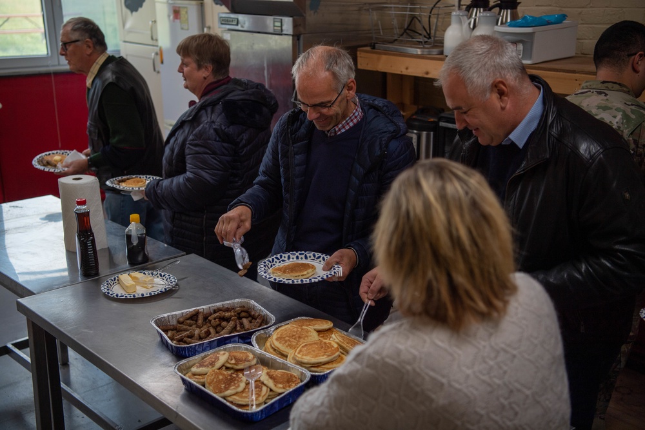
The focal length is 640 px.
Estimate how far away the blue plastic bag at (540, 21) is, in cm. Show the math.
Endpoints: (507, 22), (566, 19)
Actual size: about 33.7 cm
Size in the image = sqrt((566 - 507)^2 + (22 - 19)^2) = 59 px
Distance = focal length * actual size / size in the image = 640 * 33.7 / 59 = 365.6 cm
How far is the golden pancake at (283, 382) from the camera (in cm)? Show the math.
Endpoints: (260, 379), (301, 382)
Actual size: about 11.3 cm
Size in the image = sqrt((301 - 260)^2 + (382 - 379)^2) = 41 px
Distance = focal length * actual size / size in the image = 640 * 11.3 / 41 = 176.4 cm
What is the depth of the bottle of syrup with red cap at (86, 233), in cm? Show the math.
Endpoints: (80, 198), (89, 278)
Actual size: about 32.8 cm
Size in the image = sqrt((89 - 80)^2 + (278 - 198)^2) = 81 px
Distance = focal length * actual size / size in the image = 640 * 32.8 / 81 = 259.2 cm
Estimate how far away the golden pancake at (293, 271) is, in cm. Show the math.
Endpoints: (270, 270), (316, 270)
Actual size: about 17.0 cm
Size in the image = 316 - 270 = 46 px
Distance = focal length * actual size / size in the image = 640 * 17.0 / 46 = 236.5 cm
